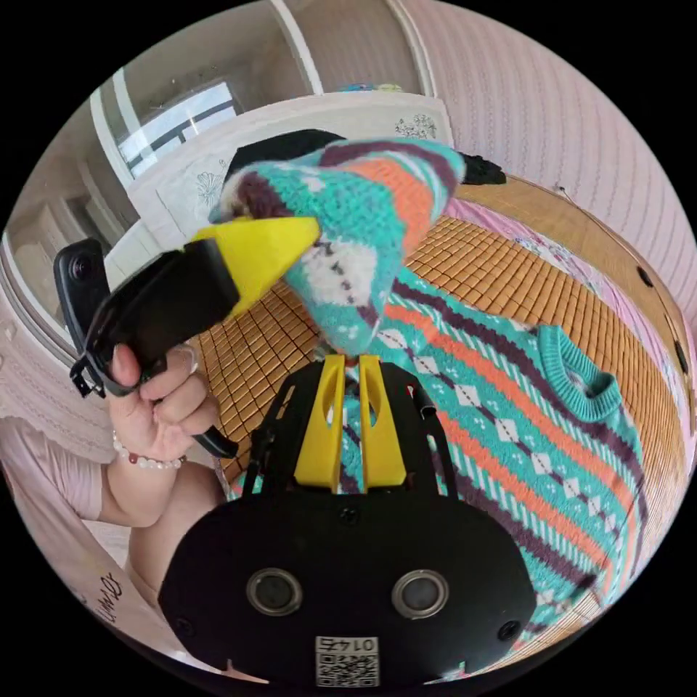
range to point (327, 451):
3 inches.
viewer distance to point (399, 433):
3 inches.
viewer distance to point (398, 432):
3 inches.
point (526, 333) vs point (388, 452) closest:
Point (388, 452).
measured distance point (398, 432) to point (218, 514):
3 inches.
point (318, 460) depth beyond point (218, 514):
1 inch.
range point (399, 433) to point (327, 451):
1 inch.
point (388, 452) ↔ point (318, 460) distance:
1 inch.
